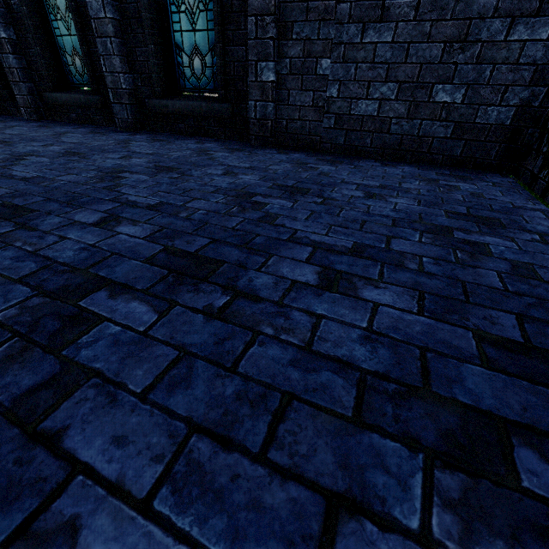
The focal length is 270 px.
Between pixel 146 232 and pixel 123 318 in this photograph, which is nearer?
pixel 123 318

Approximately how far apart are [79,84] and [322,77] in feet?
18.4

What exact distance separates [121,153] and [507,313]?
430 cm

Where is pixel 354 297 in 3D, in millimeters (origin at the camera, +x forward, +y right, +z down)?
(1214, 355, 101)

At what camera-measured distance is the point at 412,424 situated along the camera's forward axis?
2.46 ft

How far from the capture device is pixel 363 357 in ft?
3.07

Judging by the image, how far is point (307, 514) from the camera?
0.58 meters

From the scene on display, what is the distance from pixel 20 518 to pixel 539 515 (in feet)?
3.58

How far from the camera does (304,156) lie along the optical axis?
393cm

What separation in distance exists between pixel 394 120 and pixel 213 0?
311cm

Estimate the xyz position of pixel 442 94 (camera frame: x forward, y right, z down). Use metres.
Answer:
(3.38, 2.07, -2.21)

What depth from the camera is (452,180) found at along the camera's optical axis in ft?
10.0

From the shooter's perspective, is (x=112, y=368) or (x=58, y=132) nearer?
(x=112, y=368)

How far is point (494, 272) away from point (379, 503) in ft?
4.41

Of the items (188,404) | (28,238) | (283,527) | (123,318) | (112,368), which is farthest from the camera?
(28,238)

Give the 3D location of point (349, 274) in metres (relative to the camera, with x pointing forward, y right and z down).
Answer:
(1.36, 0.37, 0.00)

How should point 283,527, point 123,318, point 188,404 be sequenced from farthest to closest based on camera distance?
point 123,318 → point 188,404 → point 283,527

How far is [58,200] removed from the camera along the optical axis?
2.08 m

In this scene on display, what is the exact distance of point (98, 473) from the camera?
0.63m

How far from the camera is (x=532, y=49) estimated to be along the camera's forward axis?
9.58 ft

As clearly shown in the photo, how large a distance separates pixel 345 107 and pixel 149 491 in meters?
4.49

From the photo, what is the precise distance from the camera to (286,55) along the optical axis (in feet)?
12.6
